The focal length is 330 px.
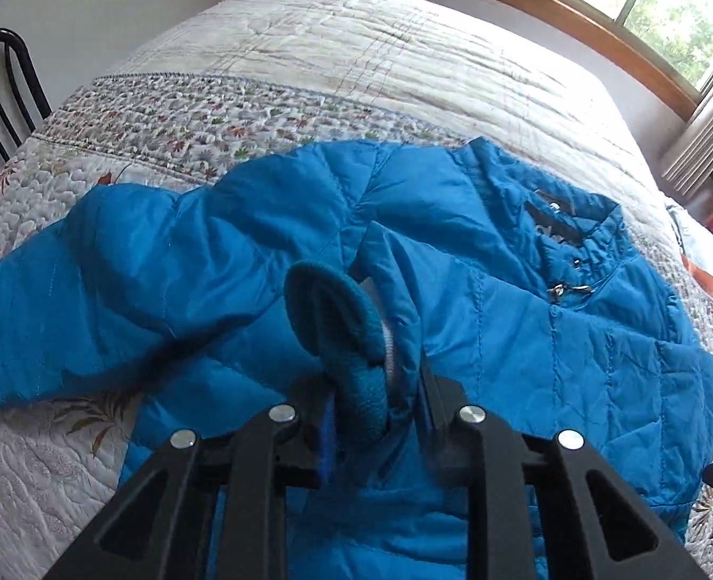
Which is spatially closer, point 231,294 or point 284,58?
point 231,294

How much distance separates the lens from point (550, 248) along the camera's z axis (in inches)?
9.22

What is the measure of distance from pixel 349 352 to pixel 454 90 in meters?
0.419

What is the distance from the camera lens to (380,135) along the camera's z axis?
0.298 metres

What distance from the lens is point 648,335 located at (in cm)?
21.1

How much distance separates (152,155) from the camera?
25.8cm

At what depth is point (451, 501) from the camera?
14.4 centimetres

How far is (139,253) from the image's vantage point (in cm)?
16.9

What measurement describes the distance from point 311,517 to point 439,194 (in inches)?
8.90

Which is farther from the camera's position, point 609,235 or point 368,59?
point 368,59

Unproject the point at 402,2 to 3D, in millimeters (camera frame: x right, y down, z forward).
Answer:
(99, -701, 572)

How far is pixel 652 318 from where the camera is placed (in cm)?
21.7

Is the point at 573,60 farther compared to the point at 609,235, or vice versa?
the point at 573,60

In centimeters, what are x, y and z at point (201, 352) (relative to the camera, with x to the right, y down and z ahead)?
(-8.6, 3.5, 16.5)

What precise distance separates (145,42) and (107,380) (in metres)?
0.630

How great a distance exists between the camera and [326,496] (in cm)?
14.0

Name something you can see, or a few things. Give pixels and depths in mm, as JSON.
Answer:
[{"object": "blue quilted jacket", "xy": [509, 308], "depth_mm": 195}, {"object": "white cover", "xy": [354, 40], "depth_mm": 413}]

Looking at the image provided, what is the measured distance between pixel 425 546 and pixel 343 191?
23.2cm
